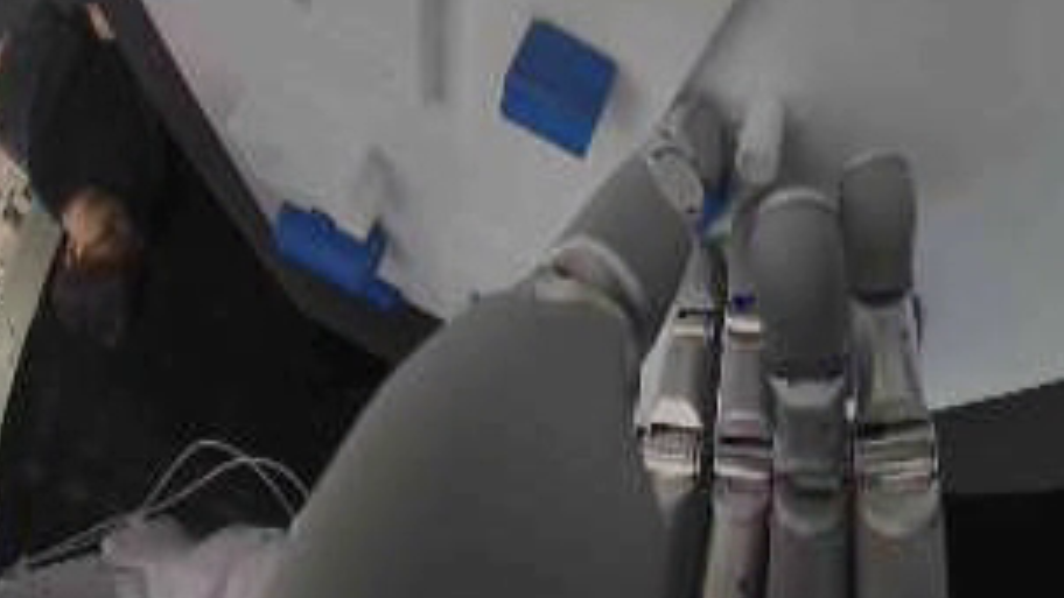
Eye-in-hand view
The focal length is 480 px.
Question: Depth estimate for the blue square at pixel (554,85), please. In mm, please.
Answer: Close to 91 mm.

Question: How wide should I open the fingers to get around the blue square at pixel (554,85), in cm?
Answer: 2.1 cm or so.

